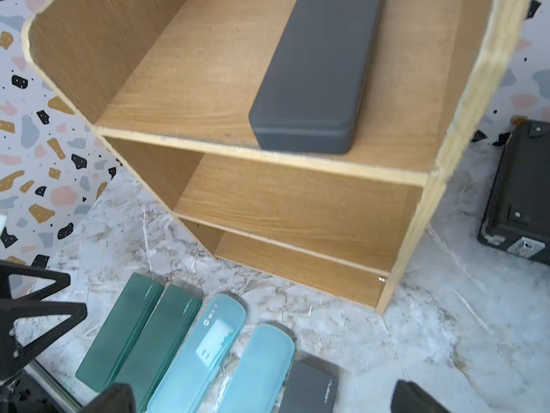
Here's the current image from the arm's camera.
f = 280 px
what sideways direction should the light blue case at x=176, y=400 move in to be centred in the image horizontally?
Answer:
right
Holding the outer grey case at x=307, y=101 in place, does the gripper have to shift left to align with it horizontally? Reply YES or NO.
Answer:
NO
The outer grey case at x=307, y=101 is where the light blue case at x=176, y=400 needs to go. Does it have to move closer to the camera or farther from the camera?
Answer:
closer
